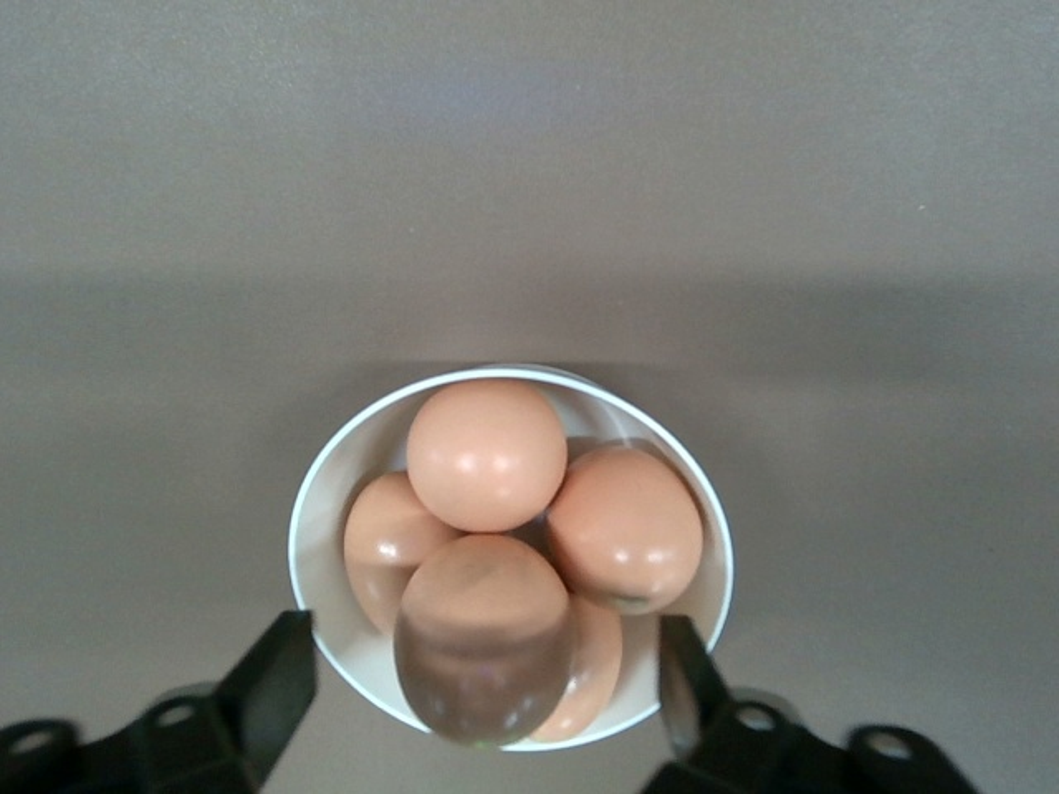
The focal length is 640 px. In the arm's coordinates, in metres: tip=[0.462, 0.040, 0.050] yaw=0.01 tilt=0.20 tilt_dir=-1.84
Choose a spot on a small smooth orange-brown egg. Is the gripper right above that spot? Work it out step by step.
Small smooth orange-brown egg: pixel (391, 533)
Spot straight below the gripper: (491, 632)
Gap right in the picture ~ -0.030 m
Gap up in the picture ~ 0.017 m
Picture right, in the arm's axes = (cos(yaw), sin(yaw)) = (cos(0.01), sin(0.01)) = (1.000, 0.010)
Picture up, in the arm's axes = (-sin(yaw), cos(yaw)) = (-0.010, 1.000)
Move = gap right * picture right + gap up * picture up = -0.030 * (1.000, 0.010) + 0.017 * (-0.010, 1.000) = (-0.030, 0.017) m
Goal = tip + move = (0.462, 0.040) + (-0.030, 0.017) = (0.432, 0.057) m
Length of the move = sqrt((-0.030)**2 + 0.017**2) = 0.034 m
Lined up (within 0.02 m)? 0.034 >= 0.02, so no
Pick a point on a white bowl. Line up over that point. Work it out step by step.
White bowl: pixel (366, 450)
Spot straight below the gripper: (491, 632)
Gap right in the picture ~ -0.038 m
Gap up in the picture ~ 0.038 m
Picture right, in the arm's axes = (cos(yaw), sin(yaw)) = (cos(0.01), sin(0.01)) = (1.000, 0.010)
Picture up, in the arm's axes = (-sin(yaw), cos(yaw)) = (-0.010, 1.000)
Move = gap right * picture right + gap up * picture up = -0.038 * (1.000, 0.010) + 0.038 * (-0.010, 1.000) = (-0.038, 0.038) m
Goal = tip + move = (0.462, 0.040) + (-0.038, 0.038) = (0.424, 0.078) m
Length of the move = sqrt((-0.038)**2 + 0.038**2) = 0.054 m
Lined up already (within 0.02 m)? 0.054 >= 0.02, so no
